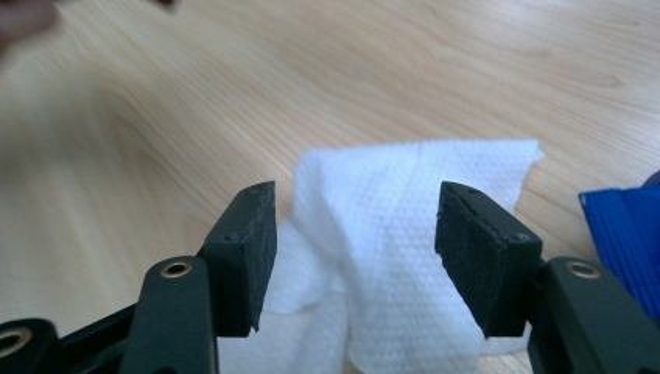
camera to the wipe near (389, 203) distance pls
154 mm.
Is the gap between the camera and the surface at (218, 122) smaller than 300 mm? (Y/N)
Y.
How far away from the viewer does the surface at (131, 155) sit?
196 mm.
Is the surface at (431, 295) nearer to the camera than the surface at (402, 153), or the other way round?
The surface at (431, 295).
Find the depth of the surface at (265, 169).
179 mm.
